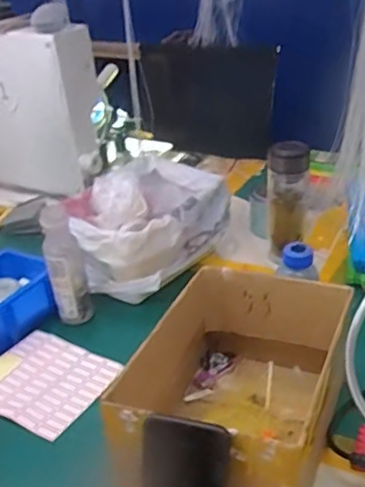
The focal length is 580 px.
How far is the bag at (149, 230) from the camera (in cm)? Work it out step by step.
Opposite edges: (69, 219), (228, 219)
Real size ~ 27.7 cm
Size in the image = 228 - 69 = 159 px
Depth = focal length * real size / size in the image = 580 * 27.7 / 159 = 101.0 cm
